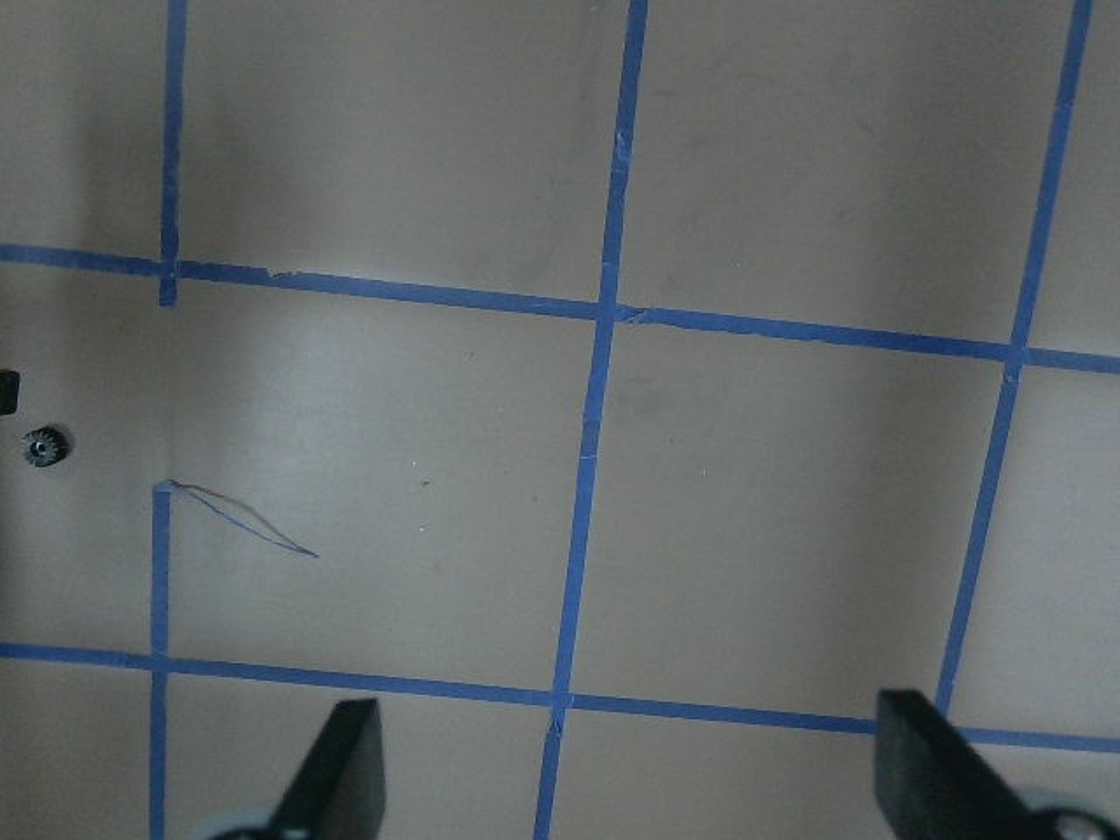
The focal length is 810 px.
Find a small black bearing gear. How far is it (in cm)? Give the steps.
Location: (44, 445)
Edge pixels: (23, 454), (66, 440)
Size in pixels = sqrt((66 - 23)^2 + (454 - 440)^2) = 45 px
True size: about 2.6 cm
Distance from the camera = focal length * true size / size in pixels = 810 * 2.6 / 45 = 46.8 cm
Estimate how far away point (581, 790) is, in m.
0.52
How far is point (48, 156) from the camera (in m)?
0.44
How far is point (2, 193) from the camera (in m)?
0.44
